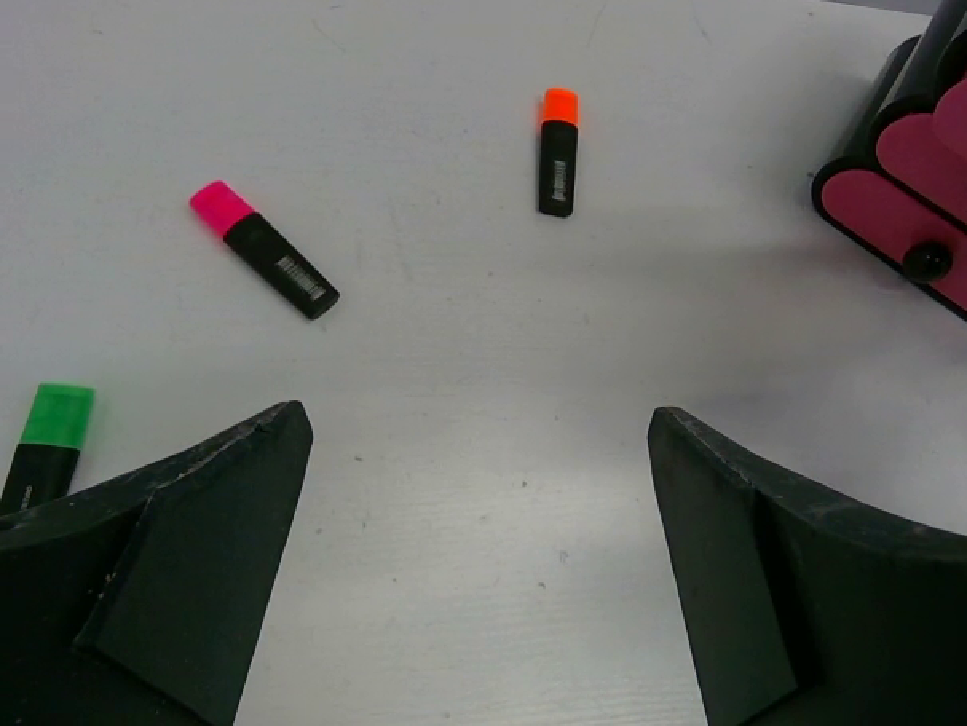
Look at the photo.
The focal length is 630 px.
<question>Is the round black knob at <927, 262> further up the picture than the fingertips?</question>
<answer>Yes.</answer>
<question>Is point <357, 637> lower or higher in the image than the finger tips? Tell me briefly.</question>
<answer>In the image, point <357, 637> appears lower than the finger tips.</answer>
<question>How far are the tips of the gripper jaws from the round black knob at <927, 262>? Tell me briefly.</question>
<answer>The distance from the fingertips to the round black knob at <927, 262> is 435 millimeters.</answer>
